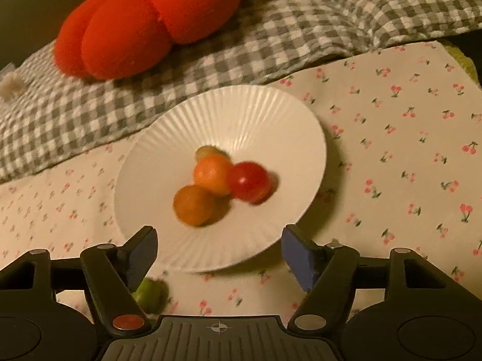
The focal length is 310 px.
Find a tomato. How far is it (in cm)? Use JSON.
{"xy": [250, 182], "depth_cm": 25.4}
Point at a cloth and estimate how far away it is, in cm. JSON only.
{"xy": [428, 140], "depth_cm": 24.8}
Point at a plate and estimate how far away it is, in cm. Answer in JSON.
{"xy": [261, 111], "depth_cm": 31.6}
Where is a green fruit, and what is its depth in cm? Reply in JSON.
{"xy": [149, 294], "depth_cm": 24.4}
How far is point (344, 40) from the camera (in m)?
0.343
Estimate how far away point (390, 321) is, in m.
0.052
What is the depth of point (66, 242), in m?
0.345
